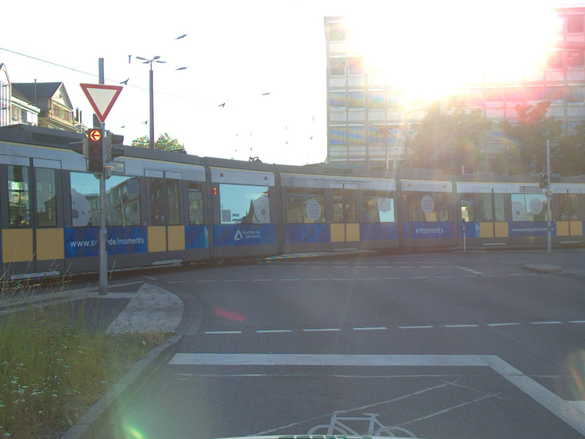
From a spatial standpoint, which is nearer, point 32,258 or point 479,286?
point 32,258

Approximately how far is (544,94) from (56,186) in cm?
5055

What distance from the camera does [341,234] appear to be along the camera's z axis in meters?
22.3

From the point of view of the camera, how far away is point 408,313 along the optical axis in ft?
31.6

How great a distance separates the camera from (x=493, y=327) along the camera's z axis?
8.45 metres

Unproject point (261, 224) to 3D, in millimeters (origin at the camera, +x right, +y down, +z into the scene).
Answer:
(-1040, 140, 19770)

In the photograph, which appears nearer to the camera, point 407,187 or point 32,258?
point 32,258

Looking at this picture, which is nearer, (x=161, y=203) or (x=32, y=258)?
(x=32, y=258)

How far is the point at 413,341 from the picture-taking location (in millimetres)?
7485

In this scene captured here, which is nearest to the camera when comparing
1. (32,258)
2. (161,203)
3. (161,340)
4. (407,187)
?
(161,340)

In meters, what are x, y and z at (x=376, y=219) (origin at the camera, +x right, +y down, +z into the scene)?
(3.37, 0.00, 23.72)

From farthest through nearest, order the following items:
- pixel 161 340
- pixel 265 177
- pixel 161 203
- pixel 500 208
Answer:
pixel 500 208, pixel 265 177, pixel 161 203, pixel 161 340

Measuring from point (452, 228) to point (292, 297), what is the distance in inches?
638

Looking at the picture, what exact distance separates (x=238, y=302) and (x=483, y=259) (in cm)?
1313

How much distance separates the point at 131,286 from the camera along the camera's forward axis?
13084 mm

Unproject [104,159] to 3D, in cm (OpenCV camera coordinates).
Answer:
(-457, -139, 1434)

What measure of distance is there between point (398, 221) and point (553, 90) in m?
36.9

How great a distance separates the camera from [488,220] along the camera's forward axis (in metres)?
26.6

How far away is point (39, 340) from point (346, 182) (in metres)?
18.2

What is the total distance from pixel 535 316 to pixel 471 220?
17.5 metres

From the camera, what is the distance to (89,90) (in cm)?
1148

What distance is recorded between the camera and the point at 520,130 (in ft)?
157

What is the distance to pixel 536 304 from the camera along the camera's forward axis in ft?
34.9
